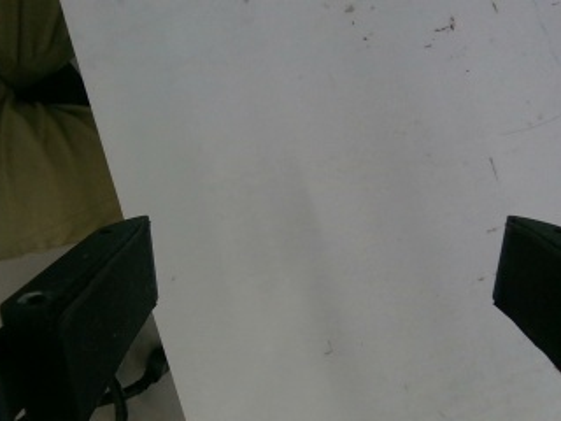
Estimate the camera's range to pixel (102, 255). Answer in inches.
2.9
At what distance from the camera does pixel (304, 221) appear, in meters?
0.243
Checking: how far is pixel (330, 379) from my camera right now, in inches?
9.4
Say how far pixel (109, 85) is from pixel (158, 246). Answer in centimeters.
11.3
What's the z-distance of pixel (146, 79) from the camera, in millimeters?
254
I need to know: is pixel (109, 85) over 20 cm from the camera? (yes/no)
Yes.
